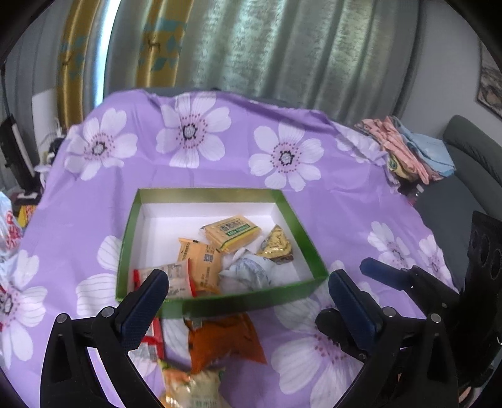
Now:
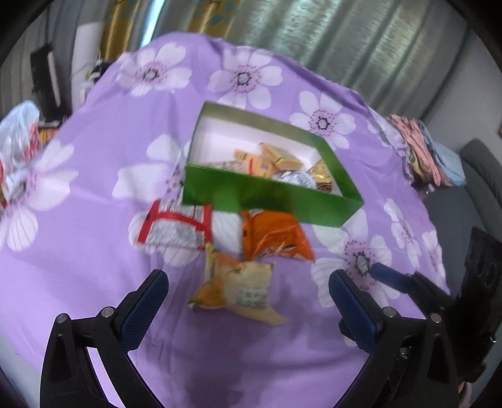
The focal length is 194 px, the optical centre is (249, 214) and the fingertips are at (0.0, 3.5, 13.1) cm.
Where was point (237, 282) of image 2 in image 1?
[187, 393]
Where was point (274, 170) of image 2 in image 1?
[222, 255]
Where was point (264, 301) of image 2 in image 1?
[214, 406]
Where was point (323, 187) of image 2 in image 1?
[281, 259]
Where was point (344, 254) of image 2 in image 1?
[314, 329]
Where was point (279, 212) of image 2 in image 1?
[224, 319]
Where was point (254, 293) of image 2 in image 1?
[204, 401]
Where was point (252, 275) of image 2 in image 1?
[201, 385]
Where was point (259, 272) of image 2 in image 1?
[208, 382]
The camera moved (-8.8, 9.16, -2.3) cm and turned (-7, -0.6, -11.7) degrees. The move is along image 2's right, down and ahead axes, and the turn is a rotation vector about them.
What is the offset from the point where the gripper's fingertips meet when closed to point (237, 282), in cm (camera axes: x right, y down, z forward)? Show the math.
Same point in image 1: (187, 393)
Lens distortion: too large to triangulate
Depth ≈ 17.6 cm
Right of the camera ≈ -1.1 cm
Down from the camera ≈ 6.4 cm
From the fingertips = (right, down, depth) − fingertips = (-1.1, 6.4, 17.6) − (0.0, 3.5, 13.1) = (-1.1, 2.9, 4.5) cm
Would the fingertips close on that exact spot? no
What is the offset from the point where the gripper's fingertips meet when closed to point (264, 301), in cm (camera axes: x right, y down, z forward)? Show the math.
Same point in image 1: (214, 406)
Lens distortion: too large to triangulate
Depth ≈ 17.1 cm
Right of the camera ≈ 1.4 cm
Down from the camera ≈ 8.2 cm
From the fingertips = (right, down, depth) − fingertips = (1.4, 8.2, 17.1) − (0.0, 3.5, 13.1) = (1.4, 4.7, 4.0) cm
Would the fingertips close on that exact spot? no
